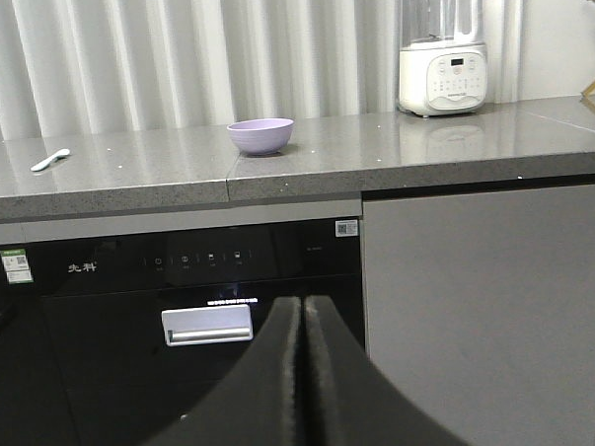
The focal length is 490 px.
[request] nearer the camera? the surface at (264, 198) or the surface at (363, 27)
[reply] the surface at (264, 198)
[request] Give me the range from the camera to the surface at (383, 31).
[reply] 1378 millimeters
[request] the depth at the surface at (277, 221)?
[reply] 843 millimeters
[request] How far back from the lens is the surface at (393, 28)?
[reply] 1353 millimeters
